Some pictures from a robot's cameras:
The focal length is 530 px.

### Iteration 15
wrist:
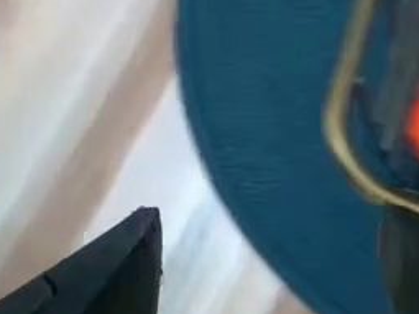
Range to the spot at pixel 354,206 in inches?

9.4

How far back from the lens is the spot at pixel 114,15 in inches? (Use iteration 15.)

11.3


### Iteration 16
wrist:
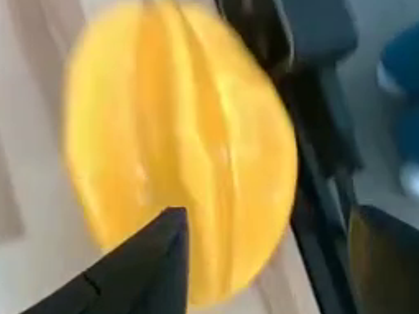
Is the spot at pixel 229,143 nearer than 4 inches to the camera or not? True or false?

False.


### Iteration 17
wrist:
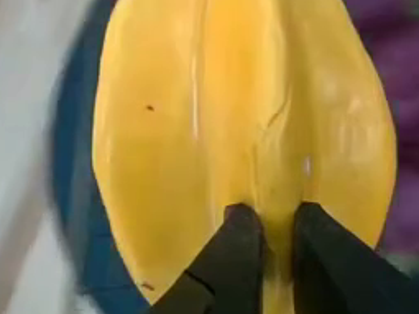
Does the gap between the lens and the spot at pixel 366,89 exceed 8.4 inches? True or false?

False.


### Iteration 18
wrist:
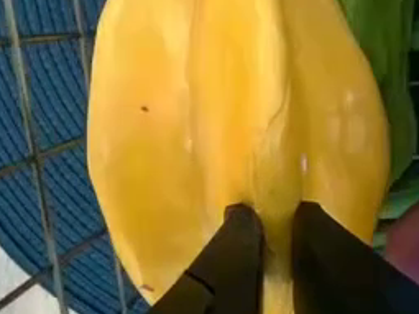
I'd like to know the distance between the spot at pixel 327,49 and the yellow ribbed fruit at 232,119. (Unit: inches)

1.0

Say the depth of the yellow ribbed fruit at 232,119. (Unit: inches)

4.3

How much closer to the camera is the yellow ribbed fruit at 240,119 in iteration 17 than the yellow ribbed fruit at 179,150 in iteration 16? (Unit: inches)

1.9

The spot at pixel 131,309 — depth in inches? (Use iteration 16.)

2.6


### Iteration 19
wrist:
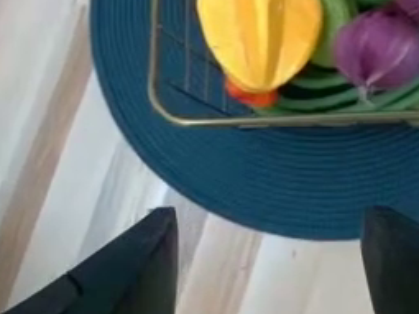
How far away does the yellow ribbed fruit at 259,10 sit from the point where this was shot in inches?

11.8

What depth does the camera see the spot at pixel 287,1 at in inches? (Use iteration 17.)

4.4

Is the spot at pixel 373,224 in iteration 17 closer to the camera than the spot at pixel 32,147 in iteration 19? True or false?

True.

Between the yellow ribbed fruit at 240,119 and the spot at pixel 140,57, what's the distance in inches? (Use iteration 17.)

1.2

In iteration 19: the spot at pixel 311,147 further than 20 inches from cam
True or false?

False.

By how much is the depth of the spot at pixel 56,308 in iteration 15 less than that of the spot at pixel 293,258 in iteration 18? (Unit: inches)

1.1

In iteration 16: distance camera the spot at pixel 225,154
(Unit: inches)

6.2

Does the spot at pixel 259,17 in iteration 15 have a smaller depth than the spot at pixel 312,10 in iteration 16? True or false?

False.

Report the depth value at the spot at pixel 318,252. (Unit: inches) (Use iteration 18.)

3.2

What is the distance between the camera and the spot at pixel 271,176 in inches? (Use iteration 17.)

4.1

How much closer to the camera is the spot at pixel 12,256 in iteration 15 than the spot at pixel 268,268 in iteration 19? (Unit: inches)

4.1

